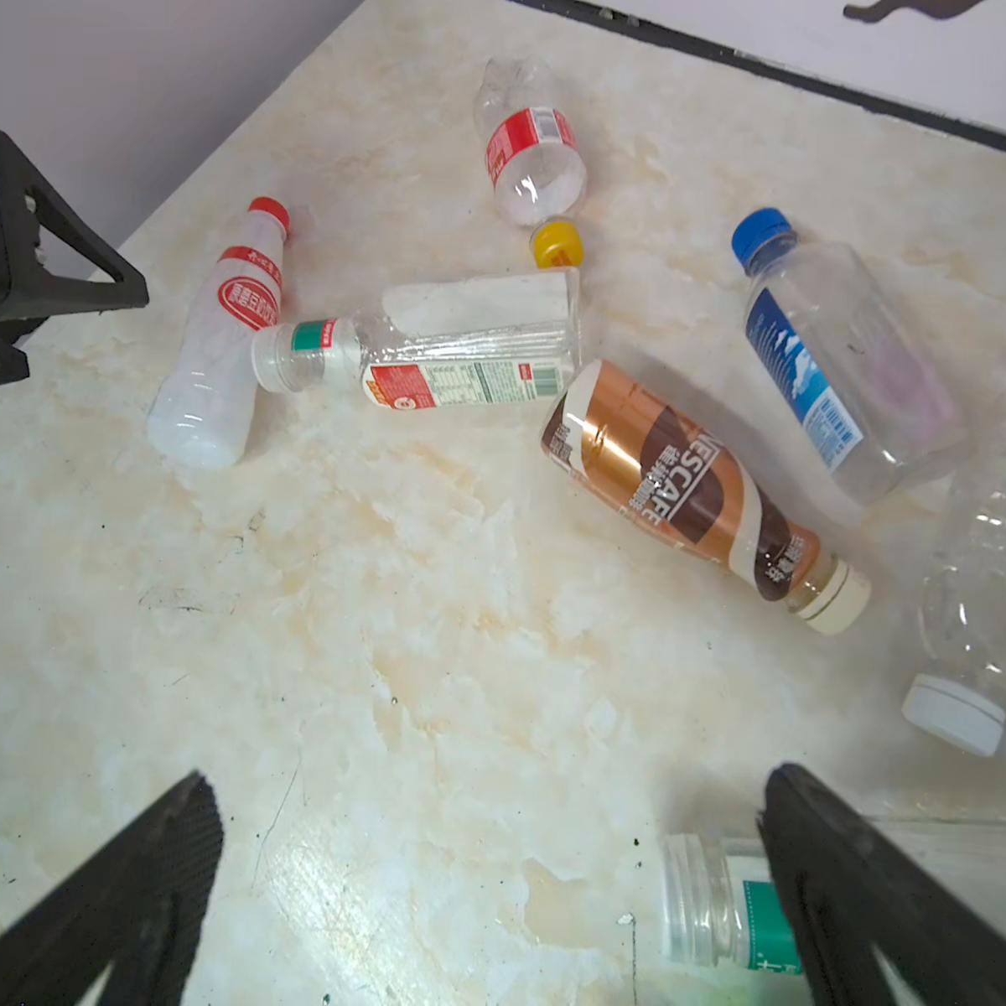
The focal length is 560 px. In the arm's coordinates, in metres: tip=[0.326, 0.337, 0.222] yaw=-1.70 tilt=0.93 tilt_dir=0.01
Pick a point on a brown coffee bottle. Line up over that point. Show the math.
Brown coffee bottle: at (676, 479)
Going straight down, the gripper lands at: (574, 789)
Offset right in the picture ≈ 0.059 m
Offset up in the picture ≈ 0.122 m
Picture right, in the arm's axes = (cos(yaw), sin(yaw)) = (cos(-1.70), sin(-1.70)) = (-0.129, -0.992)
Picture up, in the arm's axes = (-sin(yaw), cos(yaw)) = (0.992, -0.129)
Move = offset right × picture right + offset up × picture up = 0.059 × (-0.129, -0.992) + 0.122 × (0.992, -0.129) = (0.113, -0.074) m
Goal = tip + move = (0.326, 0.337) + (0.113, -0.074) = (0.439, 0.263) m
Distance to move = √(0.113² + (-0.074)²) = 0.135 m
Lined up before the move (within 0.02 m)? 0.135 ≥ 0.02, so no
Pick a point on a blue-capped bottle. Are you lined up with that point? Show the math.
Blue-capped bottle: at (840, 367)
Going straight down, the gripper lands at: (574, 789)
Offset right in the picture ≈ 0.142 m
Offset up in the picture ≈ 0.171 m
Picture right, in the arm's axes = (cos(yaw), sin(yaw)) = (cos(-1.70), sin(-1.70)) = (-0.129, -0.992)
Picture up, in the arm's axes = (-sin(yaw), cos(yaw)) = (0.992, -0.129)
Move = offset right × picture right + offset up × picture up = 0.142 × (-0.129, -0.992) + 0.171 × (0.992, -0.129) = (0.151, -0.163) m
Goal = tip + move = (0.326, 0.337) + (0.151, -0.163) = (0.477, 0.174) m
Distance to move = √(0.151² + (-0.163)²) = 0.222 m
Lined up (within 0.02 m)? 0.222 ≥ 0.02, so no
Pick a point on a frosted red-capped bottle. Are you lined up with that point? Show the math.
Frosted red-capped bottle: at (223, 347)
Going straight down, the gripper lands at: (574, 789)
Offset right in the picture ≈ -0.202 m
Offset up in the picture ≈ 0.231 m
Picture right, in the arm's axes = (cos(yaw), sin(yaw)) = (cos(-1.70), sin(-1.70)) = (-0.129, -0.992)
Picture up, in the arm's axes = (-sin(yaw), cos(yaw)) = (0.992, -0.129)
Move = offset right × picture right + offset up × picture up = -0.202 × (-0.129, -0.992) + 0.231 × (0.992, -0.129) = (0.255, 0.171) m
Goal = tip + move = (0.326, 0.337) + (0.255, 0.171) = (0.581, 0.508) m
Distance to move = √(0.255² + 0.171²) = 0.307 m
Lined up (within 0.02 m)? 0.307 ≥ 0.02, so no
